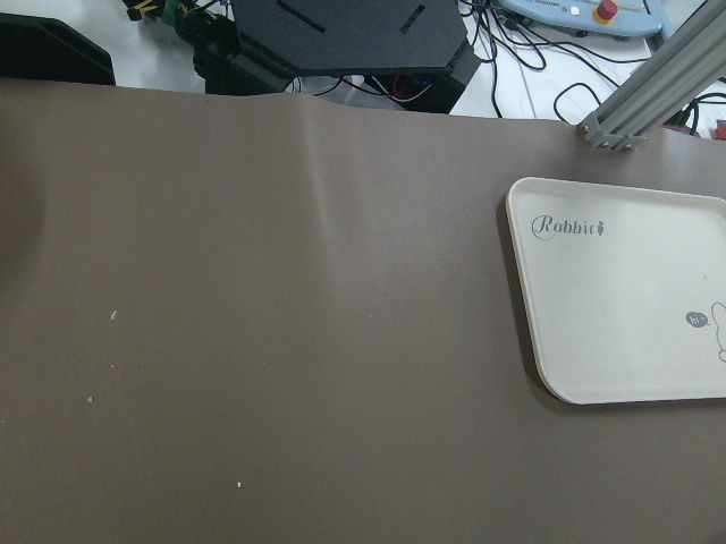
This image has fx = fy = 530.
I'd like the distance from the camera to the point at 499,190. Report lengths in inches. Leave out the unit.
20.5
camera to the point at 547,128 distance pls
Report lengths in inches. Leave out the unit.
22.6
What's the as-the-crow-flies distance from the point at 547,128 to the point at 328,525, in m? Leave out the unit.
0.452
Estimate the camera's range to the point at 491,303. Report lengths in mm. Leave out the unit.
470
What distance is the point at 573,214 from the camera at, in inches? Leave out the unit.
21.1
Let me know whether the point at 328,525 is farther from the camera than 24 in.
No
